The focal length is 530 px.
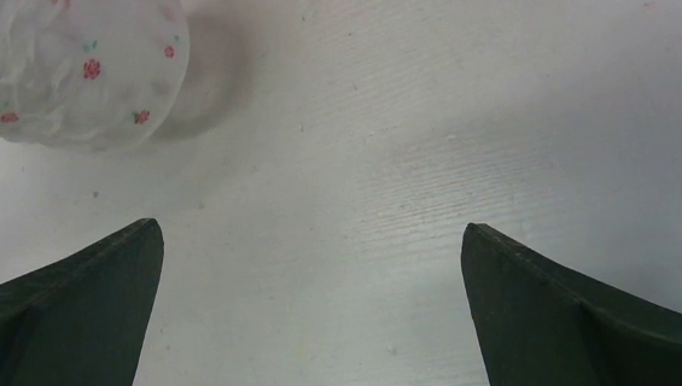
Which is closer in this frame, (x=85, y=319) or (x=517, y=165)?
(x=85, y=319)

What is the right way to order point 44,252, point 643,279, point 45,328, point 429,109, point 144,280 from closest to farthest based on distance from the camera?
point 45,328, point 144,280, point 643,279, point 429,109, point 44,252

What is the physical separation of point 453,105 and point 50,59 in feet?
0.621

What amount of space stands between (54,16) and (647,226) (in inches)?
10.44

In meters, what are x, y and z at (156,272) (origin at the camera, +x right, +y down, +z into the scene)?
(-0.051, 0.022, 0.142)

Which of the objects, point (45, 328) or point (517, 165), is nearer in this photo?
point (45, 328)

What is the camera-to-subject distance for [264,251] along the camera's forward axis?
302 millimetres

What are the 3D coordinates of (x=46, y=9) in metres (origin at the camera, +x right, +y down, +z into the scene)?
(-0.119, -0.075, 0.203)

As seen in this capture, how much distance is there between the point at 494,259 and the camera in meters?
0.124

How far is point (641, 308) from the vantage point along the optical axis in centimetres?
8.9

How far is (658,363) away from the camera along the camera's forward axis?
6.7cm

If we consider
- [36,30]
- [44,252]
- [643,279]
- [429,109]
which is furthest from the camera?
[44,252]

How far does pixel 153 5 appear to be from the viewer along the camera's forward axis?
0.813 feet

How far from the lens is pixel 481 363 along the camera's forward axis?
0.818 feet

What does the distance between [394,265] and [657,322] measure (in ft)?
0.630

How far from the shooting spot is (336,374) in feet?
0.906

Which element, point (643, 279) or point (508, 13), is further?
point (508, 13)

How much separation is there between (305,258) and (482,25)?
0.155m

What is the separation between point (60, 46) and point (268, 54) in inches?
5.14

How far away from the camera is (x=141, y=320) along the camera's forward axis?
133mm

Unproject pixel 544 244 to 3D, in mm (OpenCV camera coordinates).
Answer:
(93, 23, 245)

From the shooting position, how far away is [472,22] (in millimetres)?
271

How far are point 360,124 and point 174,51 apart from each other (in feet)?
0.346
